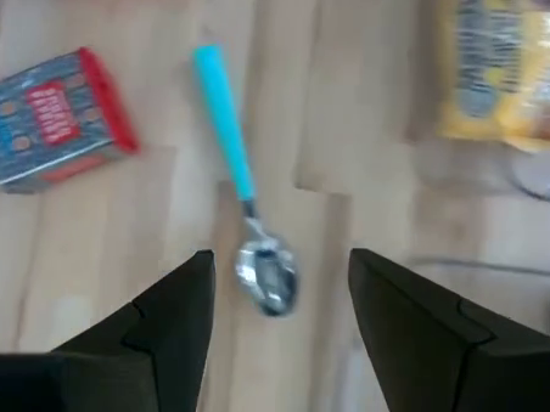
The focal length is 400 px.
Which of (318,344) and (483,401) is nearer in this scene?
(483,401)

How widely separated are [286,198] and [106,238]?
0.430 ft

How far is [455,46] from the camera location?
0.26 meters

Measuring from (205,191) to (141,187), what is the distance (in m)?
0.04

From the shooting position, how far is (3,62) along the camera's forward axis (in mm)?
268

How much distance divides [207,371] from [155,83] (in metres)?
0.21

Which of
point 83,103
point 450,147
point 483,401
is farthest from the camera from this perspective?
point 450,147

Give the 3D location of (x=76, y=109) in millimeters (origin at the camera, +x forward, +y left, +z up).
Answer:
(229, 119, 57)

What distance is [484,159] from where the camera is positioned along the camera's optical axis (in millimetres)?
306

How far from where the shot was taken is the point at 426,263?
29.9cm

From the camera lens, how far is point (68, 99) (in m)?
0.23

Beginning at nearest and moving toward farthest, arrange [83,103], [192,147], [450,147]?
[83,103] → [192,147] → [450,147]

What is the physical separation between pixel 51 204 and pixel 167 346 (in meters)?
0.25

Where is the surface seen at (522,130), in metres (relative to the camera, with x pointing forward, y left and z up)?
(0.266, -0.161, 0.049)

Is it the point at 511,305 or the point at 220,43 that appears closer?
the point at 220,43

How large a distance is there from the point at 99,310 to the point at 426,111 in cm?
27.9

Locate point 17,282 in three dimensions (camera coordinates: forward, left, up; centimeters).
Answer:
(26.7, 18.0, -5.4)

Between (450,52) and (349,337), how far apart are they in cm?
20.8

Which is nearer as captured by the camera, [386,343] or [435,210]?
[386,343]

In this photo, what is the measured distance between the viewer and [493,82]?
257 millimetres

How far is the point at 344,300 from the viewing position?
29.1cm

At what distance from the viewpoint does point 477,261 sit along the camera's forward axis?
0.997 ft

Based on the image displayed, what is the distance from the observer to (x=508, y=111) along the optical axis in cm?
25.9
